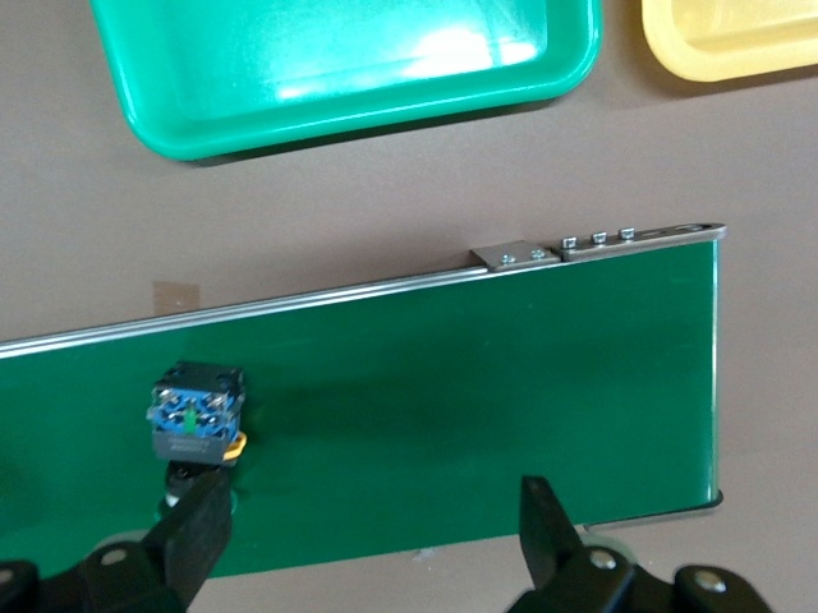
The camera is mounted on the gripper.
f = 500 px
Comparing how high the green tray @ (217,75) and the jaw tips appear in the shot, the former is higher.
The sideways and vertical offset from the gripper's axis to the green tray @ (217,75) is 9.7cm left and 17.7cm up.
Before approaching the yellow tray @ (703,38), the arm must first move 17.2cm right and 19.5cm up.
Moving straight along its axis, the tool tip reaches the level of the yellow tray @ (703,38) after 12.7cm.
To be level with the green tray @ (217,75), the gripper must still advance 13.4cm.
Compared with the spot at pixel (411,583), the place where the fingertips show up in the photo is higher.
